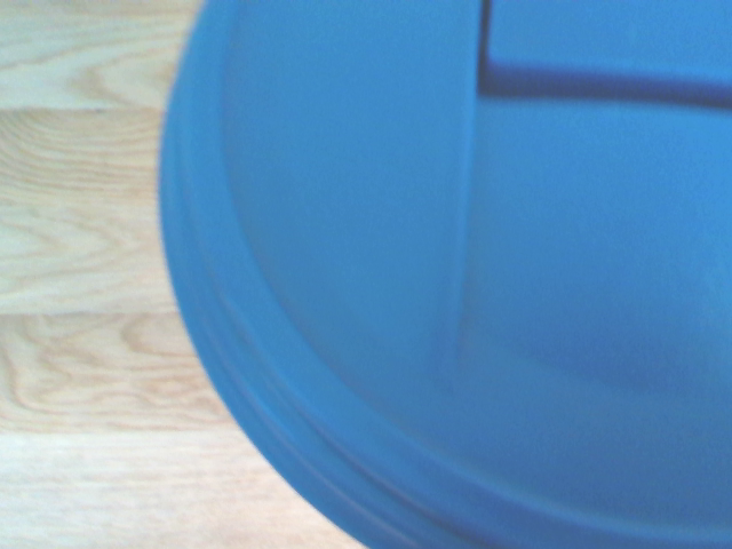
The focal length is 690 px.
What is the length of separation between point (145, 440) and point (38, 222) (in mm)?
108

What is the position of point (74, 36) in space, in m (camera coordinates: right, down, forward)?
(-0.140, -0.112, 0.336)

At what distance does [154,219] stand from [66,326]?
0.058 meters

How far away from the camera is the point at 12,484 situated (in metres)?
0.268

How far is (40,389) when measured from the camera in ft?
0.918

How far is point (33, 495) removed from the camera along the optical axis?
26.6cm

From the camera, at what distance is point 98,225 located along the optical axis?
304mm

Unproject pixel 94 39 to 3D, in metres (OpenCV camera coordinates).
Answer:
(-0.131, -0.110, 0.336)

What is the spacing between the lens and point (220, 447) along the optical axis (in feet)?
0.897

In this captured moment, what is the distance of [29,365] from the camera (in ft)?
0.928

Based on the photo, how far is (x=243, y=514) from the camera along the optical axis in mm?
266

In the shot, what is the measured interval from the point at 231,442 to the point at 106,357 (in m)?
0.063

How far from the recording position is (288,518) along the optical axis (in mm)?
266

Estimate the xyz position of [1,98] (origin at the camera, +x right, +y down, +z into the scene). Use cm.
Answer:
(-16.9, -7.9, 32.4)

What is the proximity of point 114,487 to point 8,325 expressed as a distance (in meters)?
0.082

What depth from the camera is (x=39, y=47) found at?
13.13 inches

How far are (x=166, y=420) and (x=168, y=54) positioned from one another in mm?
173

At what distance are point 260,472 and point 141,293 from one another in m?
0.091
